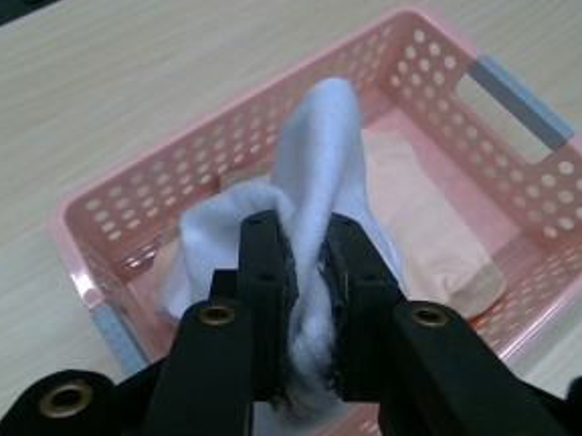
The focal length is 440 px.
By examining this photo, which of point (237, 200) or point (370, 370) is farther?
point (237, 200)

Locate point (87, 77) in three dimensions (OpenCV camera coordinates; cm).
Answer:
(-17.7, -12.3, 37.1)

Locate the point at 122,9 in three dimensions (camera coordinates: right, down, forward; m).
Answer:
(-0.160, -0.198, 0.405)

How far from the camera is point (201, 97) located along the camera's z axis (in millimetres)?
375

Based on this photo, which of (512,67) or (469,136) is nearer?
(469,136)

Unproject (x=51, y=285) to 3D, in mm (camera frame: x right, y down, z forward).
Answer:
(-171, 48, 299)

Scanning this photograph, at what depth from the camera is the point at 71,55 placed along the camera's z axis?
1.242 ft

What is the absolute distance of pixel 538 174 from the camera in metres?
0.316

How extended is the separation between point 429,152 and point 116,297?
0.269 meters

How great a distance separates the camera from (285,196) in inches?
5.08

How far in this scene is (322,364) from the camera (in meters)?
0.084

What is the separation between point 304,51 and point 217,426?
399 mm

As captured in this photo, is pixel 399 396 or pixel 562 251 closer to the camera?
pixel 399 396

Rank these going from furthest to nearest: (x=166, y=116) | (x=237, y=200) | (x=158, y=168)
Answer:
(x=166, y=116) → (x=158, y=168) → (x=237, y=200)

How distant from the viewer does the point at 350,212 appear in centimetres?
13.3

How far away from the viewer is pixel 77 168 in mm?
337

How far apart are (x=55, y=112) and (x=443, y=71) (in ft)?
1.018

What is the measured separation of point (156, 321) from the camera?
0.293 metres

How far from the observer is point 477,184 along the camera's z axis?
36.1 cm

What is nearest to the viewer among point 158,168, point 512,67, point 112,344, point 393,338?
point 393,338

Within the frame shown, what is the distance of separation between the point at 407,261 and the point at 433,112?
124 millimetres

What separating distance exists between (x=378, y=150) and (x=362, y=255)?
0.926 feet

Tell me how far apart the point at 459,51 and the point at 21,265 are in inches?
13.63
